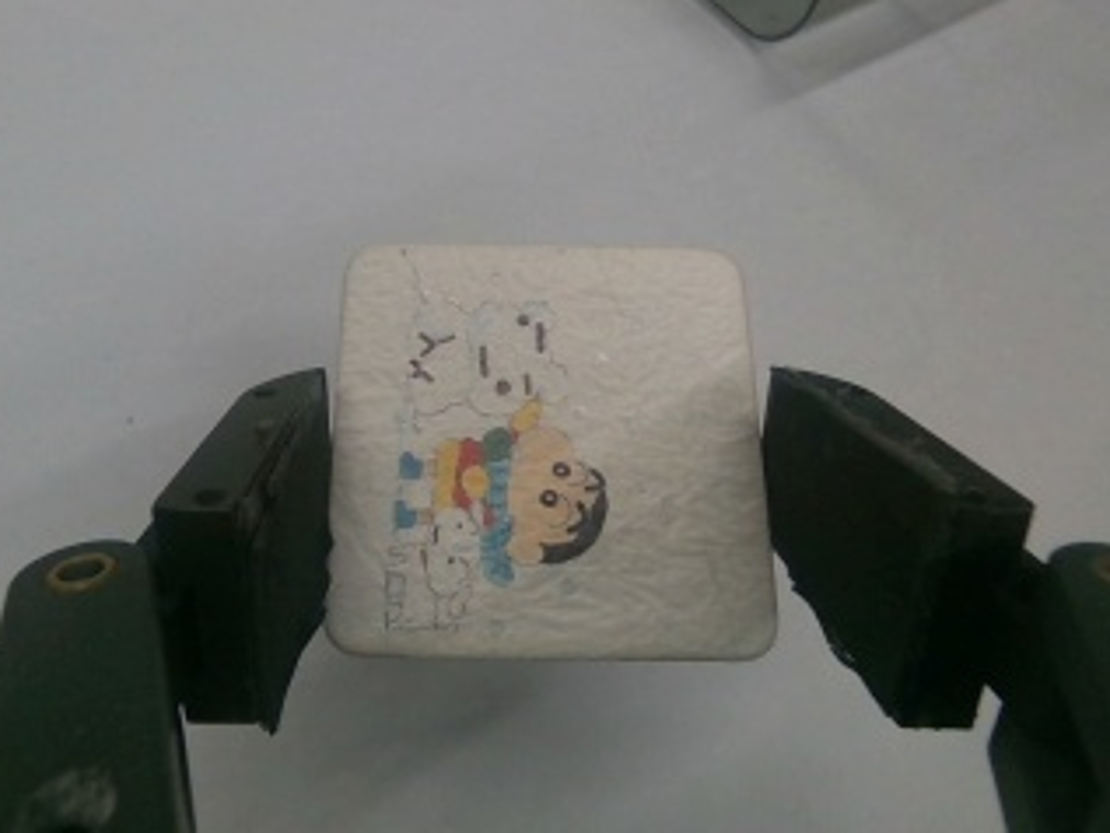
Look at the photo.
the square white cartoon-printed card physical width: 5 cm
